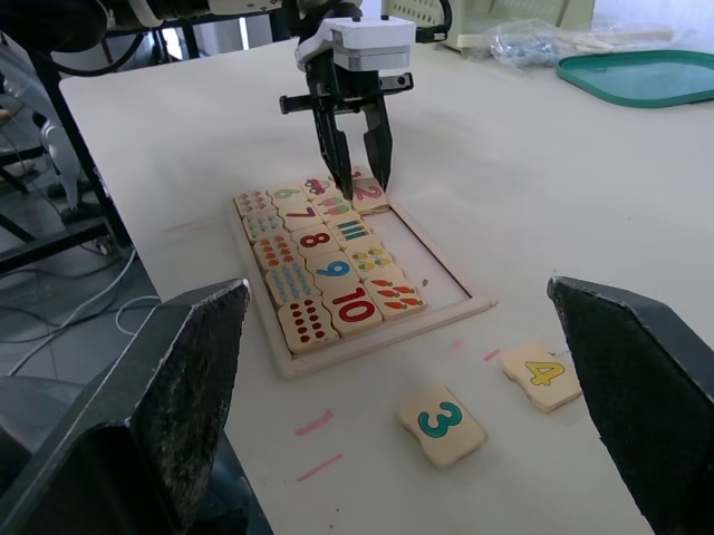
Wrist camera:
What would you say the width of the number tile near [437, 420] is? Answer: 3.4 cm
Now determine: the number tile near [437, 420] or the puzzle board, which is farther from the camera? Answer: the puzzle board
